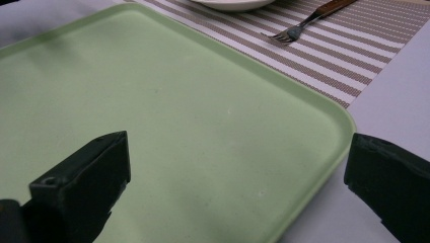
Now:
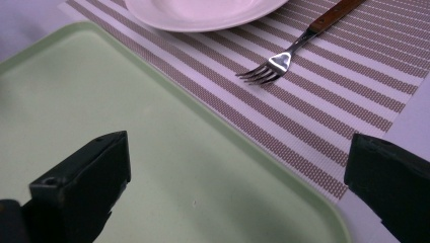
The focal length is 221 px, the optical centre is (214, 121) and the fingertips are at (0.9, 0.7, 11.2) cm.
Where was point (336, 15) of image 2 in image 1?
[336, 5]
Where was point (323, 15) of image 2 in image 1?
[327, 3]
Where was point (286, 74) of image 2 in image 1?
[298, 40]
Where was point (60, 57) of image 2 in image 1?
[110, 26]
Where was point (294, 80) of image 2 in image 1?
[304, 43]
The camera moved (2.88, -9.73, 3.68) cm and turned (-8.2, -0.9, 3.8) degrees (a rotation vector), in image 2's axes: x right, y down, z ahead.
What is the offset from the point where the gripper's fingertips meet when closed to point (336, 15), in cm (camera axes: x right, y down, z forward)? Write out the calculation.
Match in image 1: (336, 5)
Lens distortion: small
With the camera's turn undone = (336, 5) rotated by (8.2, 0.9, -3.8) degrees = (343, -49)
Shift in y = -49 - 15 = -64 px
Pixels from centre = -49 - 121 = -170 px
Depth = (focal length * move down - pixels from centre * move ahead) / shift = (221 * (-9.73) - (-170) * 3.68) / (-64) = (-2150.33 - (-625.6)) / (-64) = -1524.73 / (-64) = 23.8 cm
Right of the camera = (x - centre x) * depth / focal length = (336 - 214) * 23.8 / 221 = 13.1 cm
Down from the camera = (y - centre y) * depth / focal length = (15 - 121) * 23.8 / 221 = -11.4 cm
Offset = (right, down, depth) - fingertips = (13.1, -11.4, 23.8) - (0.9, 0.7, 11.2) = (12.2, -12.1, 12.6) cm
Between the fingers? no
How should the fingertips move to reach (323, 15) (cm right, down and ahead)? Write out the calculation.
Match in image 1: (327, 3)
Lens distortion: small
With the camera's turn undone = (327, 3) rotated by (8.2, 0.9, -3.8) degrees = (333, -51)
Shift in y = -51 - 15 = -66 px
Pixels from centre = -51 - 121 = -172 px
Depth = (focal length * move down - pixels from centre * move ahead) / shift = (221 * (-9.73) - (-172) * 3.68) / (-66) = (-2150.33 - (-632.96)) / (-66) = -1517.37 / (-66) = 23.0 cm
Right of the camera ≈ 11.5 cm
Down from the camera ≈ -11.1 cm
Offset = (right, down, depth) - fingertips = (11.5, -11.1, 23.0) - (0.9, 0.7, 11.2) = (10.6, -11.8, 11.8) cm
Between the fingers? no
